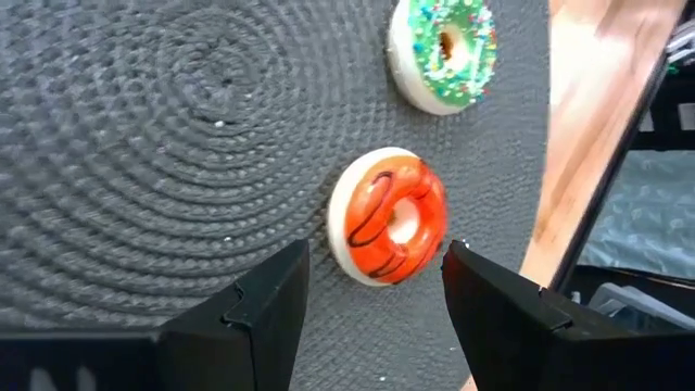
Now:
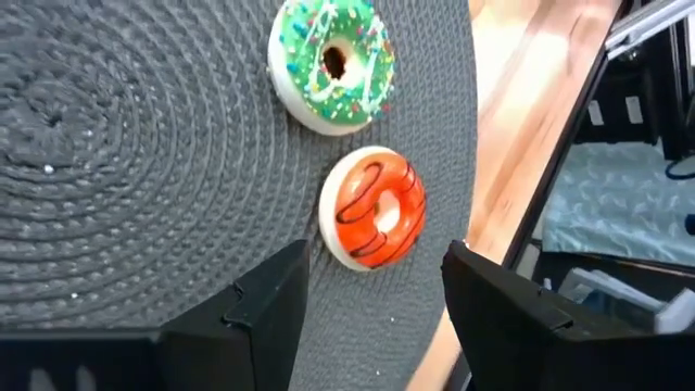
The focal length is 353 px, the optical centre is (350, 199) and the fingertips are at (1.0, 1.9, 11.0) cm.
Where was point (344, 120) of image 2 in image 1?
[451, 99]
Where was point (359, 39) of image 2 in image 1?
[470, 26]
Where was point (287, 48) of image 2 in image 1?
[414, 29]
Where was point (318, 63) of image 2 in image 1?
[438, 45]
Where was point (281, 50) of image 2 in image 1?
[408, 31]
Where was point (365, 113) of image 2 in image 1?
[470, 95]
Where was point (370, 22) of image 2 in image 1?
[479, 10]
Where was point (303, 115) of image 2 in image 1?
[417, 93]
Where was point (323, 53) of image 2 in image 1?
[437, 37]
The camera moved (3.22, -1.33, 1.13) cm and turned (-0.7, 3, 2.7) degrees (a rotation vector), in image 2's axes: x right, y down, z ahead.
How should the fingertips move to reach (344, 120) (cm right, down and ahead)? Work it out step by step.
Same point in image 1: (451, 99)
Lens distortion: small
With the camera's turn undone = (451, 99) rotated by (0.7, -3, -2.7) degrees = (427, 91)
Disparity in x = 427 - 344 = 83 px
Pixels from centre = 427 - 350 = 77 px
Depth = (focal length * move right - pixels from centre * move ahead) / disparity = (353 * 3.22 - 77 * 1.13) / 83 = (1136.66 - 87.01) / 83 = 1049.65 / 83 = 12.6 cm
Right of the camera = (x - centre x) * depth / focal length = (344 - 350) * 12.6 / 353 = -0.2 cm
Down from the camera = (y - centre y) * depth / focal length = (120 - 199) * 12.6 / 353 = -2.8 cm
Offset = (right, down, depth) - fingertips = (-0.2, -2.8, 12.6) - (1.0, 1.9, 11.0) = (-1.2, -4.7, 1.6) cm
If I closed now, would that point be between the fingertips? no
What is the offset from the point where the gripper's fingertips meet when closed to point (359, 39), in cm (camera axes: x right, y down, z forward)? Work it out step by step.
Same point in image 1: (470, 26)
Lens distortion: small
With the camera's turn undone = (470, 26) rotated by (0.7, -3, -2.7) degrees = (442, 18)
Disparity in x = 442 - 359 = 83 px
Pixels from centre = 442 - 350 = 92 px
Depth = (focal length * move right - pixels from centre * move ahead) / disparity = (353 * 3.22 - 92 * 1.13) / 83 = (1136.66 - 103.96) / 83 = 1032.7 / 83 = 12.4 cm
Right of the camera = (x - centre x) * depth / focal length = (359 - 350) * 12.4 / 353 = 0.3 cm
Down from the camera = (y - centre y) * depth / focal length = (39 - 199) * 12.4 / 353 = -5.6 cm
Offset = (right, down, depth) - fingertips = (0.3, -5.6, 12.4) - (1.0, 1.9, 11.0) = (-0.7, -7.5, 1.4) cm
If I closed now, would that point be between the fingertips? no
